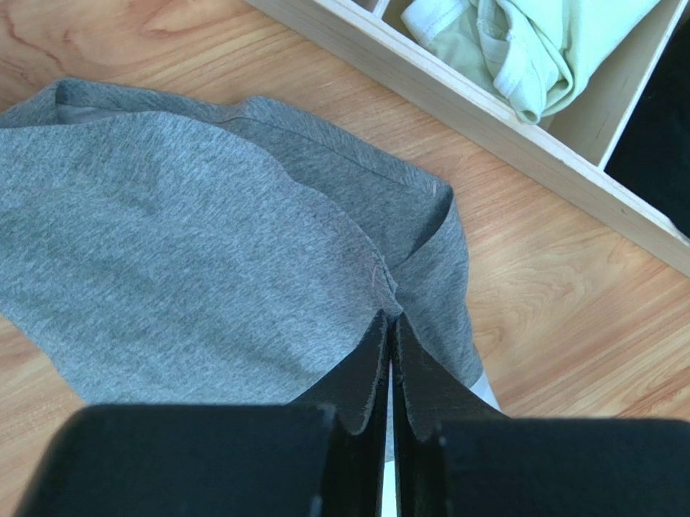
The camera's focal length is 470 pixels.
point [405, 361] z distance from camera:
3.9 inches
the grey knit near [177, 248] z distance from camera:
7.7 inches
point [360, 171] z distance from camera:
8.4 inches
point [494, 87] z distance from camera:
7.0 inches
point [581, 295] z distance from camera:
10.2 inches
